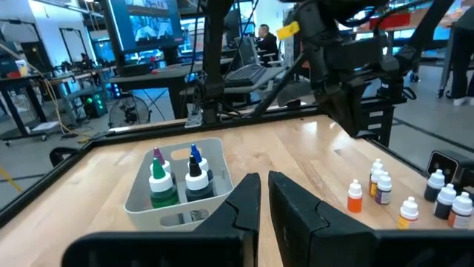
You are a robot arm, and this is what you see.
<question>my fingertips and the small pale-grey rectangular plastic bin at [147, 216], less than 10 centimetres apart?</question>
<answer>no</answer>
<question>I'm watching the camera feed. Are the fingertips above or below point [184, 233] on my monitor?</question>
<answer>above</answer>
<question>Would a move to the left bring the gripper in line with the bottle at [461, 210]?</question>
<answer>no</answer>
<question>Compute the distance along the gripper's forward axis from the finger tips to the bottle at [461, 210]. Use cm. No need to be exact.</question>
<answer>approximately 14 centimetres</answer>
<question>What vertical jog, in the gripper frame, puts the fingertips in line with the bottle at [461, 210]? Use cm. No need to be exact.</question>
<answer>13 centimetres down</answer>
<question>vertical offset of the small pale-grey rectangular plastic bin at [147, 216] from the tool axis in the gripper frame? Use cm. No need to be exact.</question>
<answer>12 centimetres down</answer>
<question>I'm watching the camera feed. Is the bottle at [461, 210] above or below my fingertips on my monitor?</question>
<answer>below</answer>
